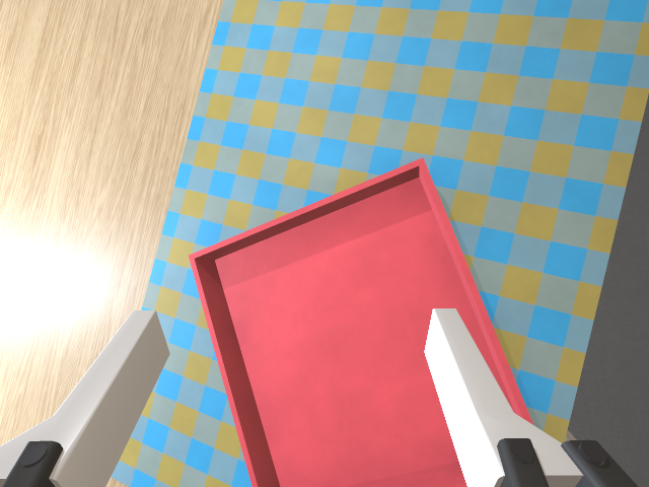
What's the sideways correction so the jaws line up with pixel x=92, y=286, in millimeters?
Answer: Left: 279 mm
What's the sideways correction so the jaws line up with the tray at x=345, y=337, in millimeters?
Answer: Right: 31 mm
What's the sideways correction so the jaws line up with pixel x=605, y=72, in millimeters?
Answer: Right: 262 mm
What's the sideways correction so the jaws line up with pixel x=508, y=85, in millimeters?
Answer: Right: 185 mm
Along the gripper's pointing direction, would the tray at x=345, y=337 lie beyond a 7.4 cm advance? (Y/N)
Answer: Y
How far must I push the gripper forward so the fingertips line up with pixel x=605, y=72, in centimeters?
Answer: 25.9 cm
